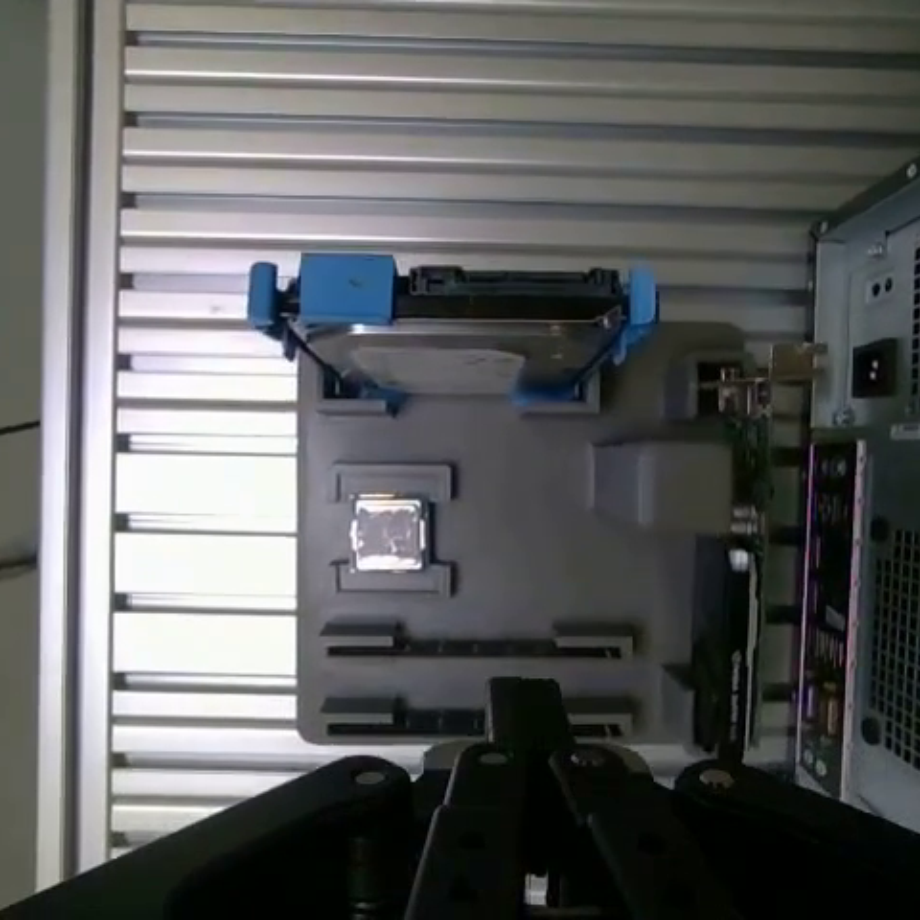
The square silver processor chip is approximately 0.035 meters in width.
